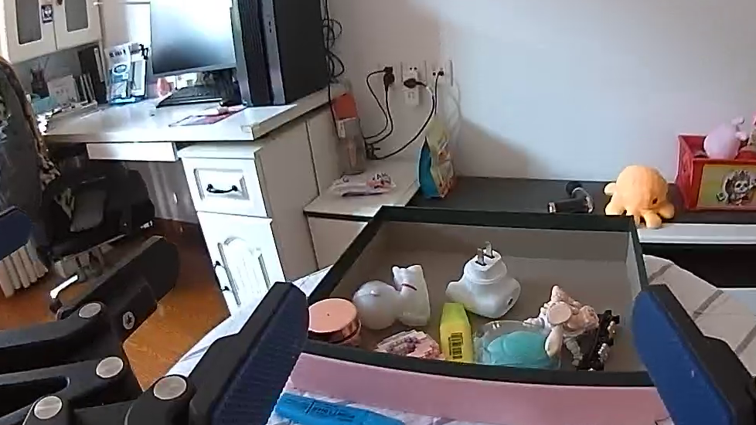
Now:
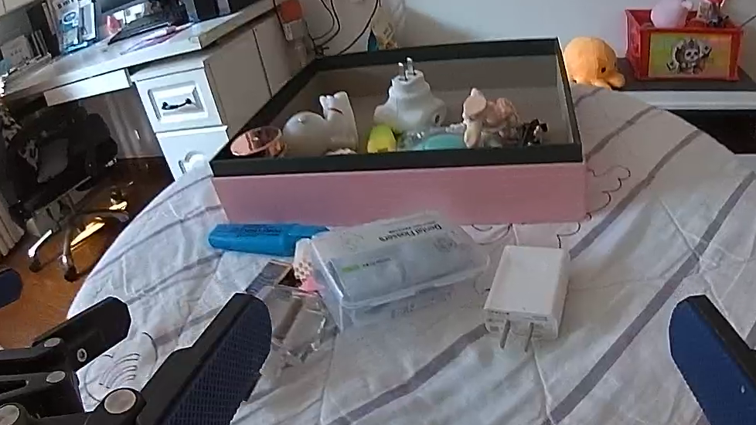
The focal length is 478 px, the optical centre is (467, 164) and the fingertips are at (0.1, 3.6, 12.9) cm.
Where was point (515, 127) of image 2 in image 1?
[593, 329]
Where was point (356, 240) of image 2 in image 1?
out of view
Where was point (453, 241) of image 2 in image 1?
out of view
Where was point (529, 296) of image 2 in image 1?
out of view
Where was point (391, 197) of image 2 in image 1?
[469, 400]
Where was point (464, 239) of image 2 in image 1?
out of view
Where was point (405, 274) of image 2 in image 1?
out of view
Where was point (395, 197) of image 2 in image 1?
[473, 400]
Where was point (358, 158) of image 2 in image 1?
[439, 363]
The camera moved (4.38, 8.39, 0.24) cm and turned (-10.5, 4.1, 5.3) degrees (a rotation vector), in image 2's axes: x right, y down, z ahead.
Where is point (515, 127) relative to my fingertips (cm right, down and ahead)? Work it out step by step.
Match in image 1: (593, 329)
Lens distortion: too large to triangulate
Depth ≈ 37.0 cm
Right of the camera = (x - centre x) · depth / focal length = (515 - 467) · 37.0 / 478 = 3.7 cm
Down from the camera = (y - centre y) · depth / focal length = (127 - 164) · 37.0 / 478 = -2.9 cm
From the fingertips = (right, down, depth) - fingertips = (3.7, -2.9, 37.0) - (0.1, 3.6, 12.9) = (3.6, -6.5, 24.1) cm
Between the fingers? no
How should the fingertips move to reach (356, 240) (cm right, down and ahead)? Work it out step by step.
Match in image 1: out of view, so can't triangulate
Depth ≈ 25.4 cm
Right of the camera ≈ -6.0 cm
Down from the camera ≈ 4.2 cm
From the fingertips = (right, down, depth) - fingertips = (-6.0, 4.2, 25.4) - (0.1, 3.6, 12.9) = (-6.1, 0.6, 12.5) cm
Between the fingers? no
